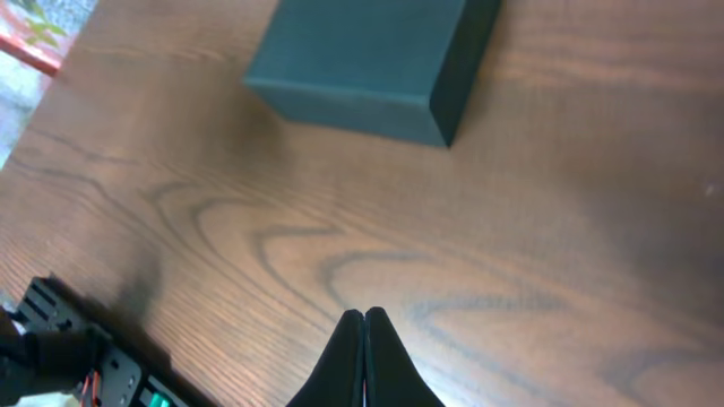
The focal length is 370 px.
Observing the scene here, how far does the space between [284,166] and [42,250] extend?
0.459 metres

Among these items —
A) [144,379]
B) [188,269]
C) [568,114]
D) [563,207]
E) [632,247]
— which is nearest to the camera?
[632,247]

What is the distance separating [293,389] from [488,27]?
0.380 metres

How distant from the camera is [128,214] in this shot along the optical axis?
50.8 cm

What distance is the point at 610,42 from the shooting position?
30.5 centimetres

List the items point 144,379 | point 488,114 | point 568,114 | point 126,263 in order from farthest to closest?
1. point 126,263
2. point 144,379
3. point 488,114
4. point 568,114

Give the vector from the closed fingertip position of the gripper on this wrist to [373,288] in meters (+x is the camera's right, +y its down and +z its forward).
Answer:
(0.014, 0.042, 0.230)

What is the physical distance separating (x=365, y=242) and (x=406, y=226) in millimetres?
41

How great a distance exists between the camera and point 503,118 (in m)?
0.324

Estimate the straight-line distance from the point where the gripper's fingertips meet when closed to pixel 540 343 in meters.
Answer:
0.220

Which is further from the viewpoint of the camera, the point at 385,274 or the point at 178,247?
the point at 178,247

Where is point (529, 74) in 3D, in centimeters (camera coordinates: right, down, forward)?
(15.3, -11.5, 32.6)

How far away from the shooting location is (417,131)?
1.066ft

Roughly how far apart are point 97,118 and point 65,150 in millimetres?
88

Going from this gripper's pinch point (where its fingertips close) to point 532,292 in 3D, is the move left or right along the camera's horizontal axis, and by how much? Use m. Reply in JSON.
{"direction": "right", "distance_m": 0.130}

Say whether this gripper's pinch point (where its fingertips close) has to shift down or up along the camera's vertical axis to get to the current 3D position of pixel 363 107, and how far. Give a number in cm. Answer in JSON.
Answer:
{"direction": "up", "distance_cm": 11.8}

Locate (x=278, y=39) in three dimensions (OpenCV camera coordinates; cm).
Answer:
(-7.8, -16.0, 36.0)

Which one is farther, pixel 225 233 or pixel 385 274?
pixel 225 233

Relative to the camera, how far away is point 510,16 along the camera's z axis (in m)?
0.353

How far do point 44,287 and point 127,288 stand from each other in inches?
5.90

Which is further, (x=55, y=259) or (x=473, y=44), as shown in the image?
(x=55, y=259)

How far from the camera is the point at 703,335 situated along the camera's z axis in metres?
0.226

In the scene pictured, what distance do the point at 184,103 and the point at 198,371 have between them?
0.366 metres

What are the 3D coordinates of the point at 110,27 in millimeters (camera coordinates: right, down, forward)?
(-495, -348, 724)

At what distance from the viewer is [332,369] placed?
2.60 inches

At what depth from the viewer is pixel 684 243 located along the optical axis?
0.798 ft

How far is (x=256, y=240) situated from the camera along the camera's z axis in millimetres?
397
